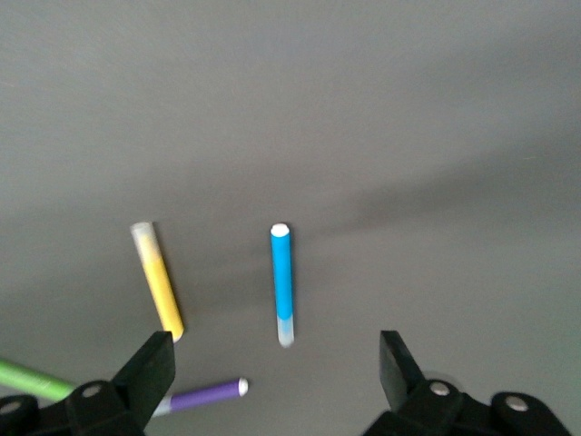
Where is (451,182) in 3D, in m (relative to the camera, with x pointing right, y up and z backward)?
(0.125, 0.029, -0.275)

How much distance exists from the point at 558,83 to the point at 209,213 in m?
0.273

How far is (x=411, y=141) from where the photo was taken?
26.1 cm

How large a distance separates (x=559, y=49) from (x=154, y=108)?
280 mm

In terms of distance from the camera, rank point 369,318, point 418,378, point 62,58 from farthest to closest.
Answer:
point 369,318
point 62,58
point 418,378

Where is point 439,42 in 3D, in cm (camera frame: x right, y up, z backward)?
(9.7, 11.7, -23.1)

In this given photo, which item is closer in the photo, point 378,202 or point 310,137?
point 310,137

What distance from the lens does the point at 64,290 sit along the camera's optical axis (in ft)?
1.093

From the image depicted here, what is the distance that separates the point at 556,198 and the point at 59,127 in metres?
0.391

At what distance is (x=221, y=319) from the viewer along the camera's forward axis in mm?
345

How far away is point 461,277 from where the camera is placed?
0.315 meters

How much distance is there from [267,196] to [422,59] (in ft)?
0.489

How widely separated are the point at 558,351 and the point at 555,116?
0.246 m

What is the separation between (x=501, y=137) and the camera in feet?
0.846

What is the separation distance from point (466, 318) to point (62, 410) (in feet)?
1.095

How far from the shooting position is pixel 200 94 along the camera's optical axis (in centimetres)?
25.0

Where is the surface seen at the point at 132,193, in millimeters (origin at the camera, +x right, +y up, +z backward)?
(-131, 22, -286)

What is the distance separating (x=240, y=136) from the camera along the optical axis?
263 millimetres

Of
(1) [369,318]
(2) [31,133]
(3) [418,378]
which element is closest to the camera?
(3) [418,378]

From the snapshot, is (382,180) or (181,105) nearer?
(181,105)

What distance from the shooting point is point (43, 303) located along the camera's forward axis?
1.120ft

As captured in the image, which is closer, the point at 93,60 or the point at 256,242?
the point at 93,60

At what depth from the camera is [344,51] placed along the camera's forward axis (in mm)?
235
